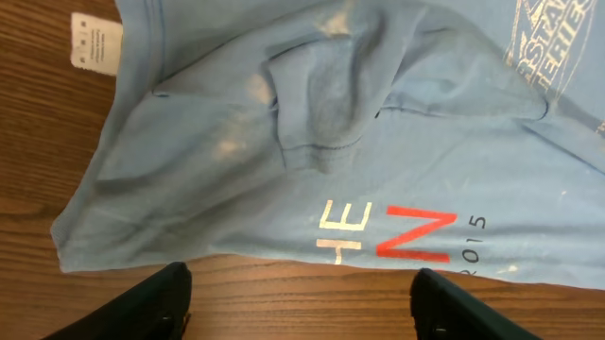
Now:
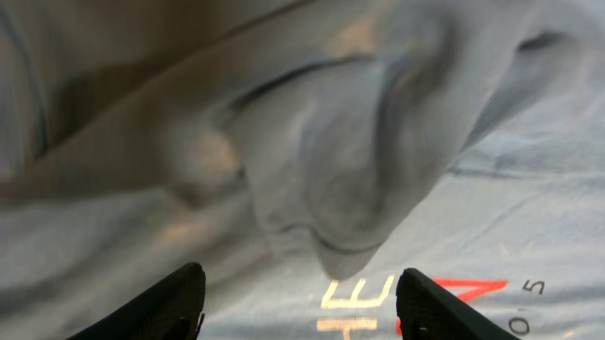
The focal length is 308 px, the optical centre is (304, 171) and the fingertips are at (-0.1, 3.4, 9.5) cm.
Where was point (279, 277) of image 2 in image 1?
[290, 193]
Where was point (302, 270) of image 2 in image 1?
[306, 189]
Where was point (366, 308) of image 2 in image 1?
[352, 231]
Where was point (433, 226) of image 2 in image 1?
[394, 160]
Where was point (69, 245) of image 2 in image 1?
[161, 149]
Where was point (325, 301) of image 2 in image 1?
[322, 222]
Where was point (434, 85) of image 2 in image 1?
[376, 44]
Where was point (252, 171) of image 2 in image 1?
[281, 99]
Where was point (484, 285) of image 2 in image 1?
[439, 218]
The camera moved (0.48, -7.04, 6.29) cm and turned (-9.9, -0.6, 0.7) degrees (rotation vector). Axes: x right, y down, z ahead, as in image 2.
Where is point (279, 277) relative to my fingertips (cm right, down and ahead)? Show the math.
In image 1: (290, 193)
Lens distortion: small
With the camera's turn undone = (290, 193) rotated by (9.9, 0.6, -0.7) degrees = (293, 140)
Shift in y = 140 - 277 = -137 px
Pixels from centre = 140 - 171 = -31 px
Depth = (focal length * move down - pixels from centre * move ahead) / shift = (308 * (-7.04) - (-31) * 6.29) / (-137) = (-2168.32 - (-194.99)) / (-137) = -1973.33 / (-137) = 14.4 cm
Right of the camera = (x - centre x) * depth / focal length = (279 - 304) * 14.4 / 308 = -1.2 cm
Down from the camera = (y - centre y) * depth / focal length = (277 - 171) * 14.4 / 308 = 5.0 cm
From the fingertips = (right, down, depth) - fingertips = (-1.2, 5.0, 14.4) - (-0.1, 3.4, 9.5) = (-1.1, 1.6, 4.9) cm
Would the fingertips close on that exact spot? no
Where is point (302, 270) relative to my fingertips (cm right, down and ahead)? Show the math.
In image 1: (306, 189)
Lens distortion: small
With the camera's turn undone = (306, 189) rotated by (9.9, 0.6, -0.7) degrees = (309, 136)
Shift in y = 136 - 270 = -134 px
Pixels from centre = 136 - 171 = -35 px
Depth = (focal length * move down - pixels from centre * move ahead) / shift = (308 * (-7.04) - (-35) * 6.29) / (-134) = (-2168.32 - (-220.15)) / (-134) = -1948.17 / (-134) = 14.5 cm
Right of the camera = (x - centre x) * depth / focal length = (302 - 304) * 14.5 / 308 = -0.1 cm
Down from the camera = (y - centre y) * depth / focal length = (270 - 171) * 14.5 / 308 = 4.7 cm
From the fingertips = (right, down, depth) - fingertips = (-0.1, 4.7, 14.5) - (-0.1, 3.4, 9.5) = (0.0, 1.3, 5.0) cm
Would the fingertips close on that exact spot? no
